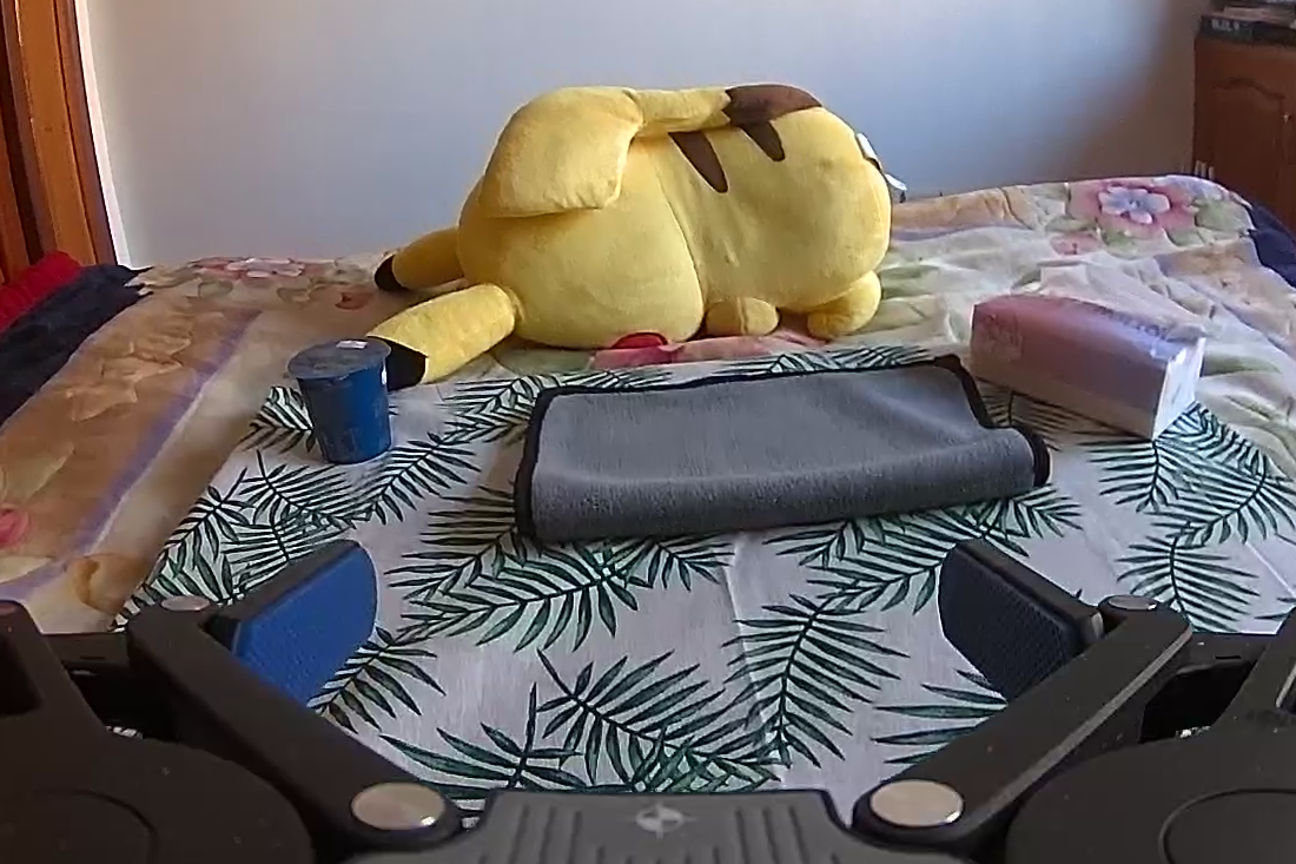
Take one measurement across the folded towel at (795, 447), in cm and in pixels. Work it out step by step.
Physical size ≈ 27.3 cm
Endpoints: (519, 471), (1021, 428)
Size in the image = √((1021 - 519)² + (471 - 428)²) = 504 px
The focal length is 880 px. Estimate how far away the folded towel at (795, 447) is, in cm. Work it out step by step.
Depth = focal length × physical size / size in the image = 880 × 27.3 / 504 = 47.7 cm
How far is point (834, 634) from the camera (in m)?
0.359
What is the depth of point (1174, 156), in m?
1.710
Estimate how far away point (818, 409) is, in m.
0.537
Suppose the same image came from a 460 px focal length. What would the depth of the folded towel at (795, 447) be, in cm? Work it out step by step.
Depth = focal length × physical size / size in the image = 460 × 27.3 / 504 = 24.9 cm
